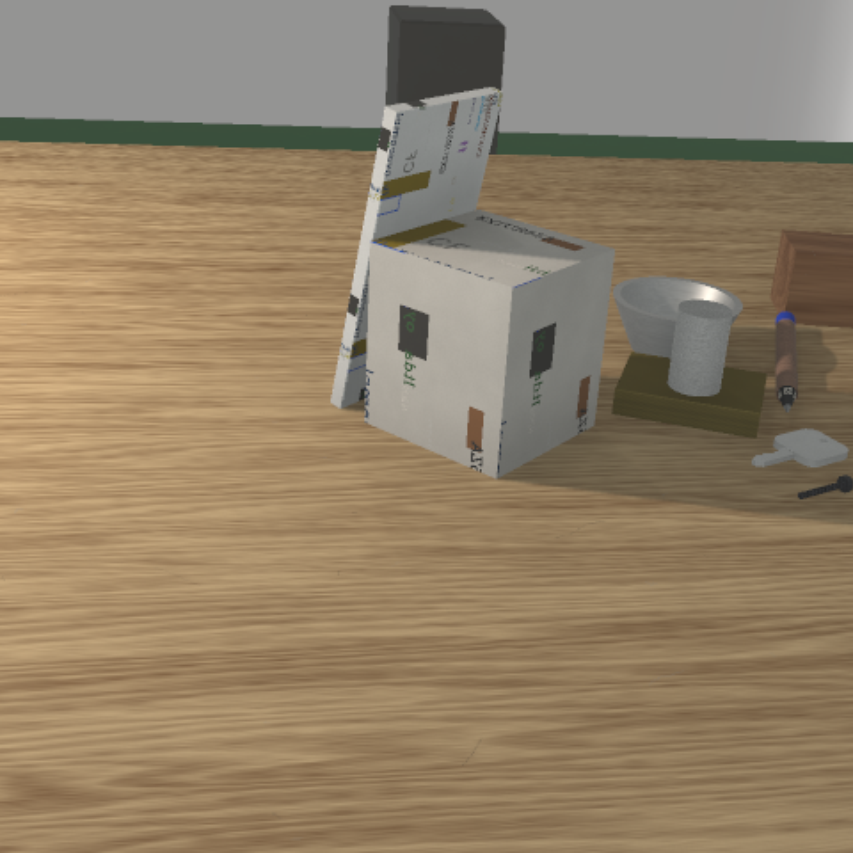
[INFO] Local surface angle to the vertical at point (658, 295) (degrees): 24
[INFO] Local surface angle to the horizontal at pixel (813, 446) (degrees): 1
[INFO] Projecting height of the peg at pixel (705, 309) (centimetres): 4
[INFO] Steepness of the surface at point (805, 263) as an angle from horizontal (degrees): 90
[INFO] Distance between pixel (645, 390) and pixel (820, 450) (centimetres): 8
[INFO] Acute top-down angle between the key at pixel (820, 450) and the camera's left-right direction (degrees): 30
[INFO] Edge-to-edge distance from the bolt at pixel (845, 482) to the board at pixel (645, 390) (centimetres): 5
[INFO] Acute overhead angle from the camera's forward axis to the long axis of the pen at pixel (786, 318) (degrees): 13
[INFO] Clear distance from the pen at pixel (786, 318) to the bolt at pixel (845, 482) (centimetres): 6
